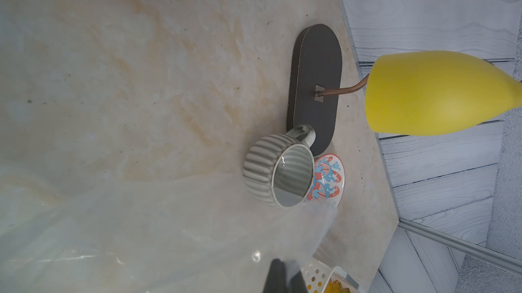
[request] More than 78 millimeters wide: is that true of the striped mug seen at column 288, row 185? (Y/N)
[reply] Y
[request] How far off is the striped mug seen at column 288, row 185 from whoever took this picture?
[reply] 30.4 centimeters
